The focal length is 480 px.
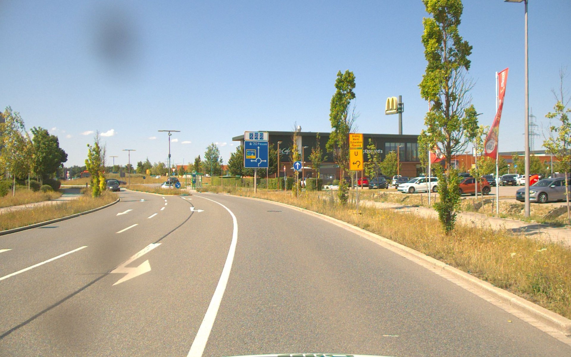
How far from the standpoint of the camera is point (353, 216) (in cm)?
1750

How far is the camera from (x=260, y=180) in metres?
69.6

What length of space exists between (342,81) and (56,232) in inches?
540

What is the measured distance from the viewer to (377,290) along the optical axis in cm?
681

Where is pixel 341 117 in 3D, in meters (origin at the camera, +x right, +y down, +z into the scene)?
(2.42, -2.62, 22.60)

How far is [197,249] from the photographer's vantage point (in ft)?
34.8

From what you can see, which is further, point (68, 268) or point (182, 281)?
point (68, 268)

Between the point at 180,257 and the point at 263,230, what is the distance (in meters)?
5.67

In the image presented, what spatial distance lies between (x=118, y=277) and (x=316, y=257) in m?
3.82

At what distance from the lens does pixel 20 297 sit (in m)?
6.31

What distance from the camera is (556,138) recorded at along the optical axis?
66.9ft

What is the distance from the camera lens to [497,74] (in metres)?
23.5

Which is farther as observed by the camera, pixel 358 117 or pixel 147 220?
pixel 358 117

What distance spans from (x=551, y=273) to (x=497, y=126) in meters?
18.0

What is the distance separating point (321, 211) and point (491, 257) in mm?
14459

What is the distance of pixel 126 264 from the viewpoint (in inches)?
343

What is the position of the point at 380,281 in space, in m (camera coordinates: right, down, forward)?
(1.40, 1.57, 7.48)

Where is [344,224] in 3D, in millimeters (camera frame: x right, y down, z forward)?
(1884, 1616, 16597)

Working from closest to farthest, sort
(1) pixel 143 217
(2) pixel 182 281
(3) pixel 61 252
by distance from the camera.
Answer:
(2) pixel 182 281, (3) pixel 61 252, (1) pixel 143 217

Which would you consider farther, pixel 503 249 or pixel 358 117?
pixel 358 117

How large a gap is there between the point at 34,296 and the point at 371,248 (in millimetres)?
7037

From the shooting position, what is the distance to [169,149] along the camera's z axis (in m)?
56.1

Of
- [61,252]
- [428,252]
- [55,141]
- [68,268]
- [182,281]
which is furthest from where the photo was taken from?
[55,141]
